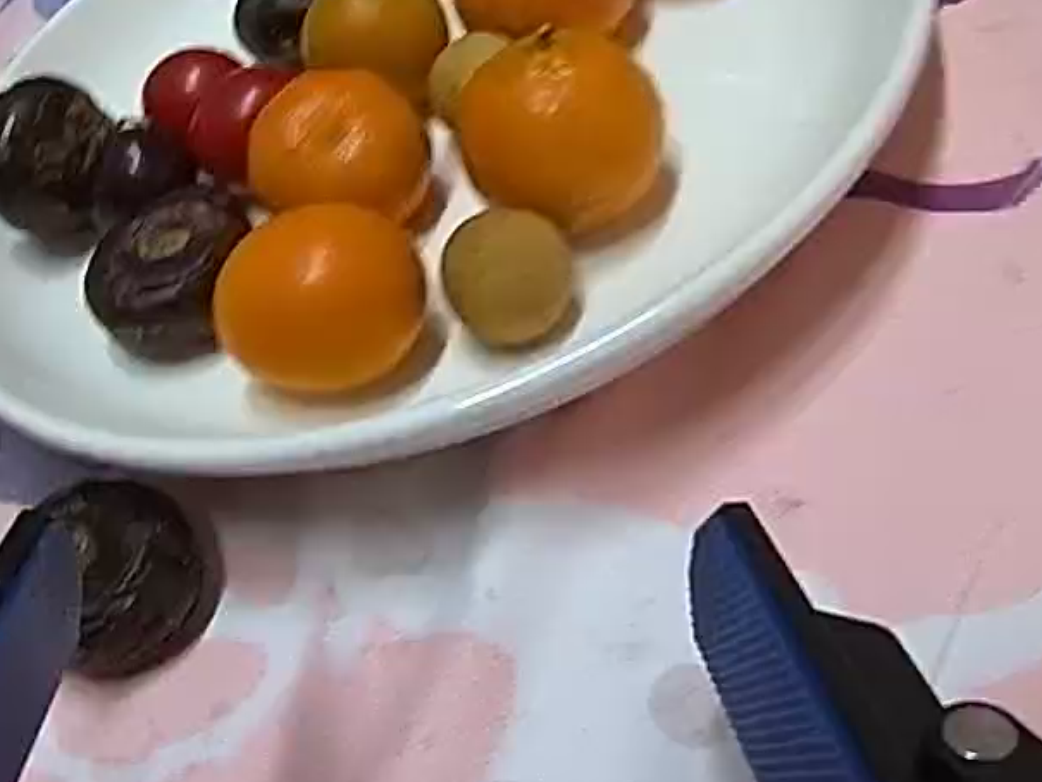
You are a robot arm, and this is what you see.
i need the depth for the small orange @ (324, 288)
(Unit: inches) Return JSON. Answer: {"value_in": 7.3}
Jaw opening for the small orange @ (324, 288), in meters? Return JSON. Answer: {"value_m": 0.039}
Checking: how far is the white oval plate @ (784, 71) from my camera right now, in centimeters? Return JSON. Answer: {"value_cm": 22.0}
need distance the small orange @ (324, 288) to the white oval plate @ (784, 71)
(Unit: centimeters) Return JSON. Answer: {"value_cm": 11.3}
